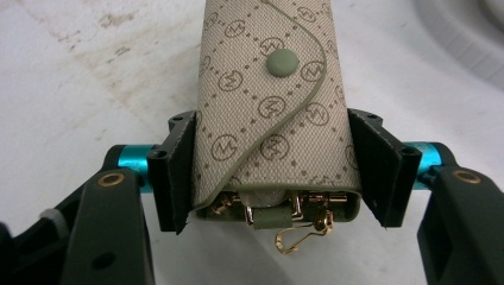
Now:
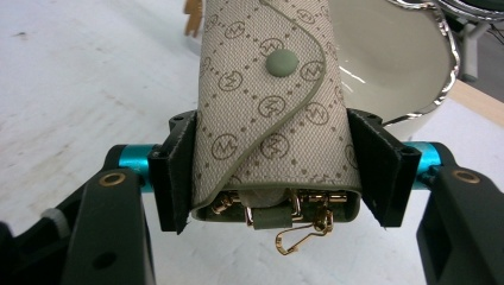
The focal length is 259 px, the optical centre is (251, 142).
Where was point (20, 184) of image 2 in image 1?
[160, 73]
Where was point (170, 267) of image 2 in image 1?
hidden
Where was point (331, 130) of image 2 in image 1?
moved
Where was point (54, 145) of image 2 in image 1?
[192, 36]
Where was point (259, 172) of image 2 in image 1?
moved
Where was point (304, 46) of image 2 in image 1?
moved
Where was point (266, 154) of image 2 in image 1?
moved
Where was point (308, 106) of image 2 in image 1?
moved
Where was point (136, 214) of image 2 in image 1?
on the gripper
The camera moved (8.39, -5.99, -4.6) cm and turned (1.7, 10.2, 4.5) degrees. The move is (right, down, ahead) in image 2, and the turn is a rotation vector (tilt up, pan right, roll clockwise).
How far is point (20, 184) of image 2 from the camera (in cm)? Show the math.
Same point in image 1: (160, 73)
Lens distortion: small
With the camera's turn undone = (160, 73) rotated by (-1.7, -10.2, -4.5) degrees = (100, 85)
Parallax in y = 85 - 184 = -99 px
Pixels from centre = 85 - 142 = -57 px
Depth = (focal length * move down - pixels from centre * move ahead) / parallax = (259 * (-5.99) - (-57) * (-4.6)) / (-99) = (-1551.41 - 262.2) / (-99) = -1813.61 / (-99) = 18.3 cm
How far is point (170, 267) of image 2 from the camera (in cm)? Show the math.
Same point in image 1: hidden, so can't triangulate
Depth: about 17.1 cm
